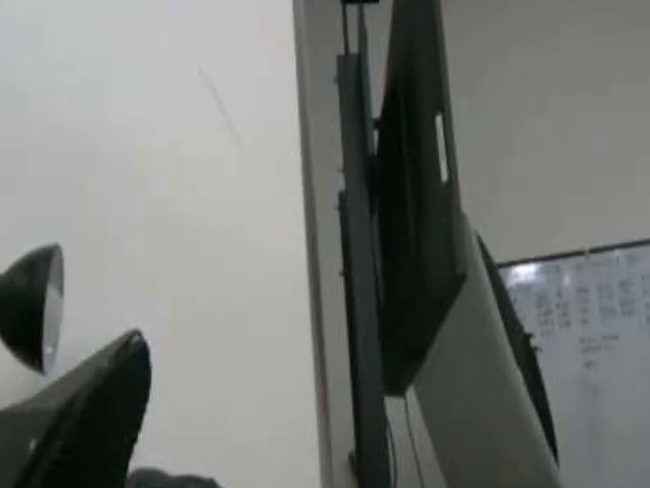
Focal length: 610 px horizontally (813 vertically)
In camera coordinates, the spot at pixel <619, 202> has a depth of 3.10 m.
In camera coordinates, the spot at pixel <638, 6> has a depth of 3.41 m.
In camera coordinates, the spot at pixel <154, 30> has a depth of 1.04 m.
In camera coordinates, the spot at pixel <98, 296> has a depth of 0.95 m.
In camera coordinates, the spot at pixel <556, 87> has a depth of 3.30 m.
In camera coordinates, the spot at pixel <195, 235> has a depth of 0.96 m.
